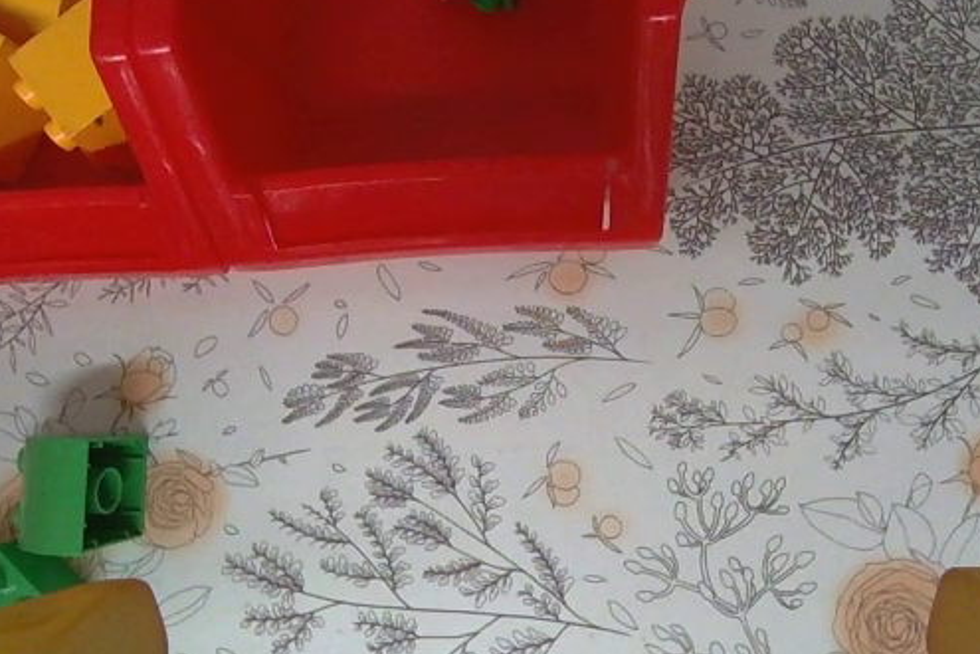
(1) Sorting the yellow lego at (60, 84) and the green lego at (82, 480) by pixel row counted from the top, smallest first, which ends up first in the list: the green lego at (82, 480) or the yellow lego at (60, 84)?
[a] the green lego
[b] the yellow lego
Solution: b
(2) Which way should the camera pan to bring the green lego at (82, 480) to the centre of the view, right or left?
[a] right
[b] left
Solution: b
(3) Would the yellow lego at (60, 84) appear on the left or right if this photo were shown mirrored?
[a] right
[b] left
Solution: a
(4) Sorting the image centre and the yellow lego at (60, 84) by x descending, which comes first, the centre or the object?
[a] the centre
[b] the object
Solution: a
(5) Suppose a half-photo thumbnail must exclude the green lego at (82, 480). Which half, right or left, should it show?
[a] right
[b] left
Solution: a
